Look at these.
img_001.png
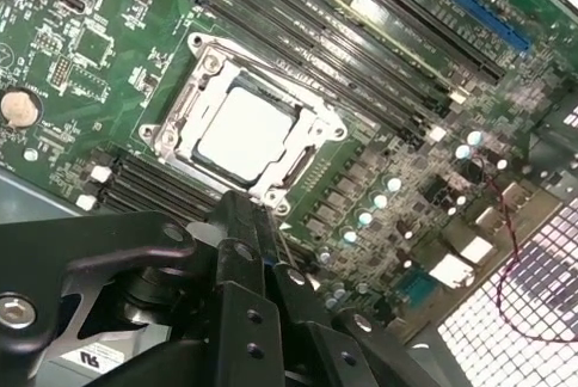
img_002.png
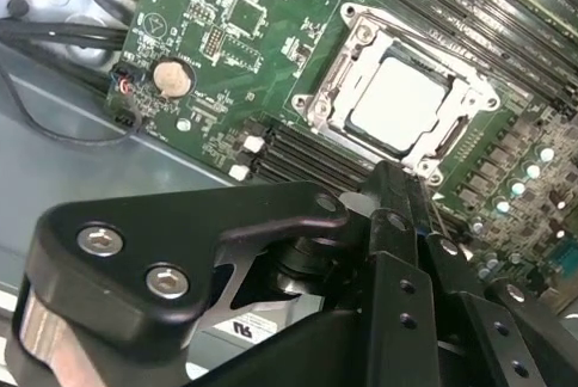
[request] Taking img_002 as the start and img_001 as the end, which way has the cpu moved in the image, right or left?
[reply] left
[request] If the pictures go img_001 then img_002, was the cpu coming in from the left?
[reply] yes
